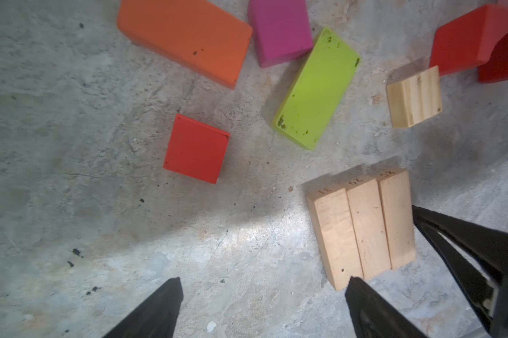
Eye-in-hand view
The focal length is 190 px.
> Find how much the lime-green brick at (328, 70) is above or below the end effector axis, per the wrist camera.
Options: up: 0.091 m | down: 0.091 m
up: 0.091 m
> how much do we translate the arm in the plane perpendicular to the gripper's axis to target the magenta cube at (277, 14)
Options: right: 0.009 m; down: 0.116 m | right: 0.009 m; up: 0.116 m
right: 0.009 m; up: 0.116 m
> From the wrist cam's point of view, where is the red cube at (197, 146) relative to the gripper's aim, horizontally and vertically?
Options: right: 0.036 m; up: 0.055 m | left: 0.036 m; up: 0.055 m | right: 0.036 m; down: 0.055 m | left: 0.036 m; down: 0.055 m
left: 0.036 m; up: 0.055 m
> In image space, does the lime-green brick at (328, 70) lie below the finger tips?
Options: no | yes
no
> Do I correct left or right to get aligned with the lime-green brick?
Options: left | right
right
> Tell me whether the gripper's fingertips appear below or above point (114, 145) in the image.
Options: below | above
below
